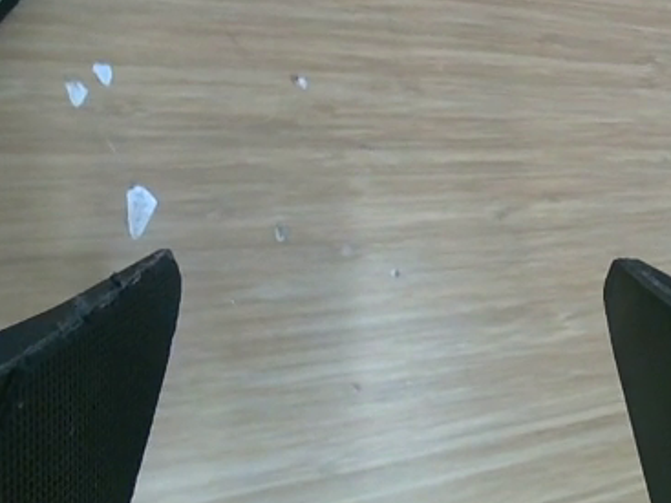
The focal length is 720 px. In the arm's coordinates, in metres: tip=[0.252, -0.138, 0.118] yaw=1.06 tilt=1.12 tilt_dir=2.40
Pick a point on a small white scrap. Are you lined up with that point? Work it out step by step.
Small white scrap: pixel (143, 202)
Where the gripper would land if lowered vertically: (265, 295)
Offset right in the picture ≈ -0.041 m
Offset up in the picture ≈ 0.029 m
Picture right, in the arm's axes = (cos(yaw), sin(yaw)) = (cos(1.06), sin(1.06)) = (0.489, 0.872)
Picture up, in the arm's axes = (-sin(yaw), cos(yaw)) = (-0.872, 0.489)
Move = offset right · picture right + offset up · picture up = -0.041 · (0.489, 0.872) + 0.029 · (-0.872, 0.489) = (-0.045, -0.022) m
Target = tip + move = (0.252, -0.138) + (-0.045, -0.022) = (0.207, -0.160) m
Length of the move = √((-0.045)² + (-0.022)²) = 0.050 m
Lined up (within 0.02 m)? 0.050 ≥ 0.02, so no
